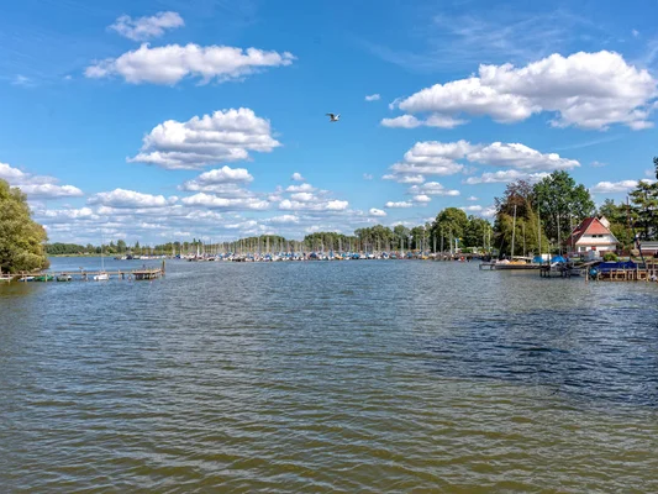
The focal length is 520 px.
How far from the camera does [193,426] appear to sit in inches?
503

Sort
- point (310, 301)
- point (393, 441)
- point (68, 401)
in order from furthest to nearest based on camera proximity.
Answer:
point (310, 301), point (68, 401), point (393, 441)

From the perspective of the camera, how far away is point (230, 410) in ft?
46.0

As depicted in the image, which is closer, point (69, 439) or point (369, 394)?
point (69, 439)

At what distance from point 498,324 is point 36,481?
25105 mm

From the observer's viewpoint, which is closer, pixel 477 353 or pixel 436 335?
pixel 477 353

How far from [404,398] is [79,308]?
3348cm

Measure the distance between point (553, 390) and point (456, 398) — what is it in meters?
3.29

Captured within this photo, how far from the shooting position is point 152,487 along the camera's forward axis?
971 centimetres

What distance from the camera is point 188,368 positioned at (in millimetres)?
18929

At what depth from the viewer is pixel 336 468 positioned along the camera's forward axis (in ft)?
34.4

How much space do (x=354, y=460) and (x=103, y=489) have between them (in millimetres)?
4930

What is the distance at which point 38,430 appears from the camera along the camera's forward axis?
1262 cm

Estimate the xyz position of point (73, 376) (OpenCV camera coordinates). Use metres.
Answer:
(-8.88, 4.49, 17.90)

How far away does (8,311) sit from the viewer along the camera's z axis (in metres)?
37.2

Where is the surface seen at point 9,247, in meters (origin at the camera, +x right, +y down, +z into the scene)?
(-44.66, 0.11, 71.73)

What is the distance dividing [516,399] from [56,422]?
40.9ft

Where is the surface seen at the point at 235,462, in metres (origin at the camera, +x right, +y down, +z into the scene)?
(-1.96, 4.49, 10.79)

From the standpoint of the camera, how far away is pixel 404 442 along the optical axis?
11.8 m

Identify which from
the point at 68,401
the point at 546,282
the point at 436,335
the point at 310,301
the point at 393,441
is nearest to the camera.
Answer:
the point at 393,441

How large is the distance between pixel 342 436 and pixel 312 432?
0.74 meters

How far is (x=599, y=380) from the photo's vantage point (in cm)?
1714

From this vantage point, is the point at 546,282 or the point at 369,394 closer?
the point at 369,394
